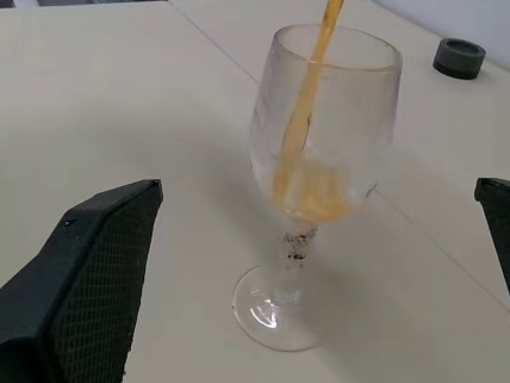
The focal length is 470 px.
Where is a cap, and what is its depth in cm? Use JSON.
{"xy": [460, 57], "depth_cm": 62.2}
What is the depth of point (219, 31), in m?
0.670
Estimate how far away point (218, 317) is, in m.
0.276
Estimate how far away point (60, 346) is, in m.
0.058
